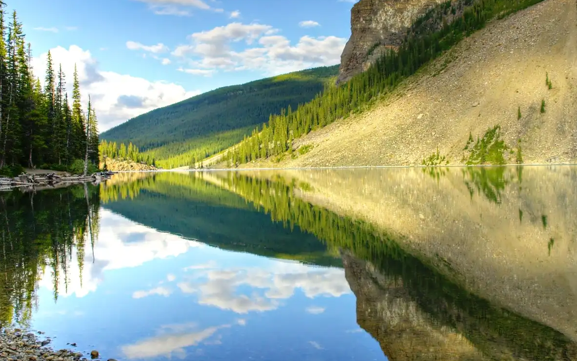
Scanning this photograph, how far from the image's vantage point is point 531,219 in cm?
2485

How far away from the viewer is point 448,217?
2763 cm

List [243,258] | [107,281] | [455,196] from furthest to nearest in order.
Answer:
1. [455,196]
2. [243,258]
3. [107,281]

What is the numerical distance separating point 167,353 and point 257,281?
6.59 metres

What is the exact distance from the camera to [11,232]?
25913 millimetres

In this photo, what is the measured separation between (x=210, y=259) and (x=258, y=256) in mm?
2029

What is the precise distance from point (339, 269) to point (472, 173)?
201ft

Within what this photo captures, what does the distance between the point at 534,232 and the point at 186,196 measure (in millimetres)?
42106

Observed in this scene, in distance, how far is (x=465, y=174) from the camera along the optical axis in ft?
232

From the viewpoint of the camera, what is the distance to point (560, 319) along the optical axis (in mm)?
11069

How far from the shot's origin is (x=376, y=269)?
17.2 metres

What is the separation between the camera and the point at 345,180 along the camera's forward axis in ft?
232

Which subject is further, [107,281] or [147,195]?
[147,195]

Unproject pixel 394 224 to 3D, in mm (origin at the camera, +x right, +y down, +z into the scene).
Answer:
(5727, 2371, 26647)

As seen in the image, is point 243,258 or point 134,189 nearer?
point 243,258

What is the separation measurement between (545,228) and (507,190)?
66.2 ft

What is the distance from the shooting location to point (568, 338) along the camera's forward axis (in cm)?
990

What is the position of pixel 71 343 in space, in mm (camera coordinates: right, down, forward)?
(-4684, 3528, 11106)

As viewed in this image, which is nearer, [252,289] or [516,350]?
[516,350]

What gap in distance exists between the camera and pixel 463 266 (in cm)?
1666

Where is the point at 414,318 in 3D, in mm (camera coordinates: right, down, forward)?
(3040, 3300, 11855)

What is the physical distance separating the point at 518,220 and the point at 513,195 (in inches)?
529

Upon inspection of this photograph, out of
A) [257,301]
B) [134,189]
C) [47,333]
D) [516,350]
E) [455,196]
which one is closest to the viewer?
[516,350]
